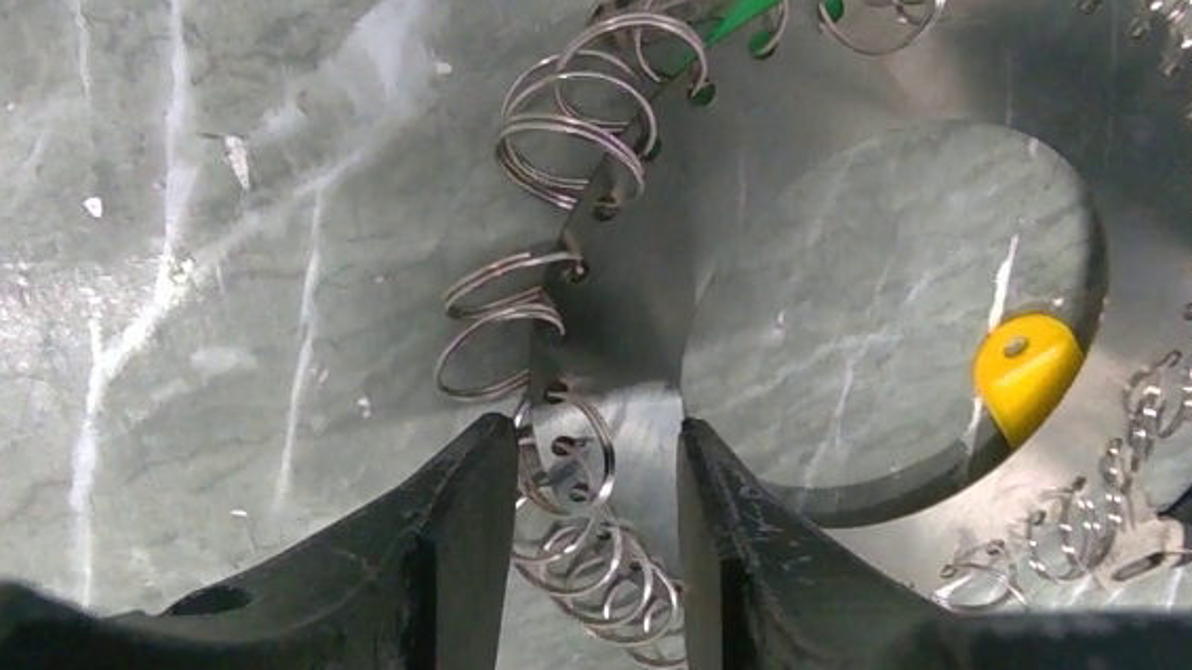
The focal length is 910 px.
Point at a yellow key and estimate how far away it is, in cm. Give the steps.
Location: (1026, 361)
Edges: (986, 408), (1066, 327)
Apparent span = √((1066 − 986)² + (408 − 327)²) = 114 px
Real span ≈ 2.3 cm
Depth = focal length × real span ÷ apparent span = 910 × 2.3 ÷ 114 = 18.4 cm
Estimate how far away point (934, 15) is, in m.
0.14
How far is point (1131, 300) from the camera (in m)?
0.18
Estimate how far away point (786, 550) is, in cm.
9.0
